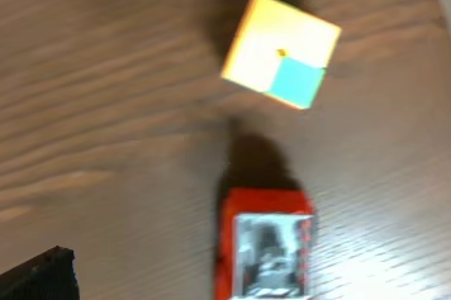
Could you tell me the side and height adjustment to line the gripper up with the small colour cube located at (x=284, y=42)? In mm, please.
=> right 10 mm; up 15 mm
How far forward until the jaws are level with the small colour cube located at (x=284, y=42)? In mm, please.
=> 151 mm
